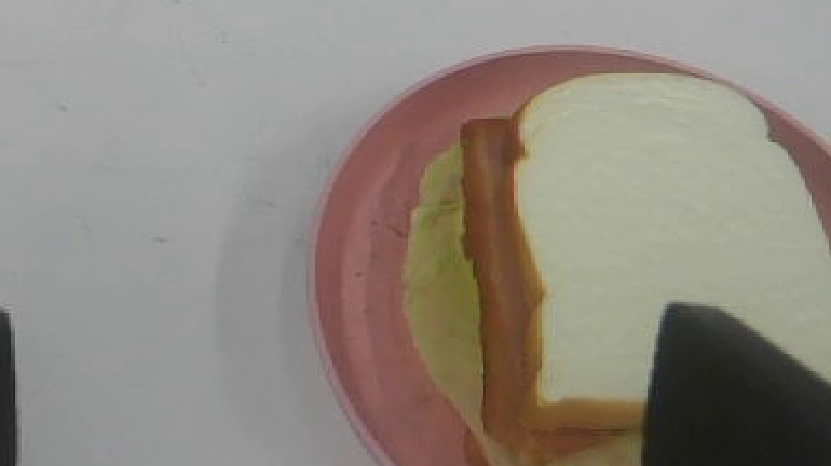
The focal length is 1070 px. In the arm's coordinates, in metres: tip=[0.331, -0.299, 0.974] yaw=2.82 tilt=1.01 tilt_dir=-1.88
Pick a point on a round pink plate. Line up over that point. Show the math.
Round pink plate: at (365, 277)
Going straight down, the gripper lands: below the image
Error right in the image ≈ 0.015 m
Error up in the image ≈ 0.132 m
Image right, in the arm's axes = (cos(yaw), sin(yaw)) = (cos(2.82), sin(2.82)) = (-0.949, 0.316)
Image up, in the arm's axes = (-sin(yaw), cos(yaw)) = (-0.316, -0.949)
Move = error right · image right + error up · image up = 0.015 · (-0.949, 0.316) + 0.132 · (-0.316, -0.949) = (-0.056, -0.121) m
New position = tip + move = (0.331, -0.299) + (-0.056, -0.121) = (0.275, -0.420) m
Length of the move = √((-0.056)² + (-0.121)²) = 0.133 m
Lined up before moving (within 0.02 m)? 0.133 ≥ 0.02, so no
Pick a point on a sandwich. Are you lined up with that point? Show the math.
Sandwich: at (680, 234)
Going straight down, the gripper lands: below the image
Error right in the image ≈ 0.114 m
Error up in the image ≈ 0.126 m
Image right, in the arm's axes = (cos(yaw), sin(yaw)) = (cos(2.82), sin(2.82)) = (-0.949, 0.316)
Image up, in the arm's axes = (-sin(yaw), cos(yaw)) = (-0.316, -0.949)
Move = error right · image right + error up · image up = 0.114 · (-0.949, 0.316) + 0.126 · (-0.316, -0.949) = (-0.148, -0.084) m
New position = tip + move = (0.331, -0.299) + (-0.148, -0.084) = (0.183, -0.383) m
Length of the move = √((-0.148)² + (-0.084)²) = 0.170 m
Lined up (within 0.02 m)? 0.170 ≥ 0.02, so no
